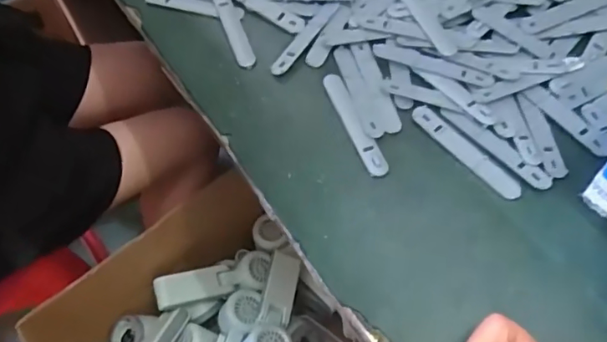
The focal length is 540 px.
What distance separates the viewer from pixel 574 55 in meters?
0.432

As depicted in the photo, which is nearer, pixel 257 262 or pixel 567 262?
pixel 567 262

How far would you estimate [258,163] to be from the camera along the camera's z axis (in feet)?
1.301

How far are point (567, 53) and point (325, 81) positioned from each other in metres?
0.195

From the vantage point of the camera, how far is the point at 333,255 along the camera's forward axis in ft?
1.191

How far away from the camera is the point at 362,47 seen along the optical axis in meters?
0.444

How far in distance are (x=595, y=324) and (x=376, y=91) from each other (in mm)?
216

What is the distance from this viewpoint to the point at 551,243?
36.0 centimetres

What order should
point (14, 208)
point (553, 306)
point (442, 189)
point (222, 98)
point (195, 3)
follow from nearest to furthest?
1. point (553, 306)
2. point (442, 189)
3. point (222, 98)
4. point (195, 3)
5. point (14, 208)

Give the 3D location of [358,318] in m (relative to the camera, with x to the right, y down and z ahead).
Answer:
(0.034, 0.093, 0.341)

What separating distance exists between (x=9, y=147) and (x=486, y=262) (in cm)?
51.0

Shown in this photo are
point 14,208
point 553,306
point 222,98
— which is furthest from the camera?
point 14,208

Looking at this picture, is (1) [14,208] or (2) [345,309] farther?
(1) [14,208]

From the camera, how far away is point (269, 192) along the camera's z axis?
1.262ft

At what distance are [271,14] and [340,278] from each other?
242 mm

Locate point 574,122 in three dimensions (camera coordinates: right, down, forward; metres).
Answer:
(0.201, -0.036, 0.402)

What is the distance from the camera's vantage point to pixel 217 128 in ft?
1.357

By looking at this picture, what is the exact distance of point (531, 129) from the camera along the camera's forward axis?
1.310 ft

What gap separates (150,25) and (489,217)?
327 millimetres

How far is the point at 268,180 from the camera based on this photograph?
38.9 centimetres

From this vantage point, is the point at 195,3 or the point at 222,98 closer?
the point at 222,98

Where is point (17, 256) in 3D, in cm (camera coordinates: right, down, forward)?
(-34.8, 10.4, 64.7)

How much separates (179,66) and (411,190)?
0.218m
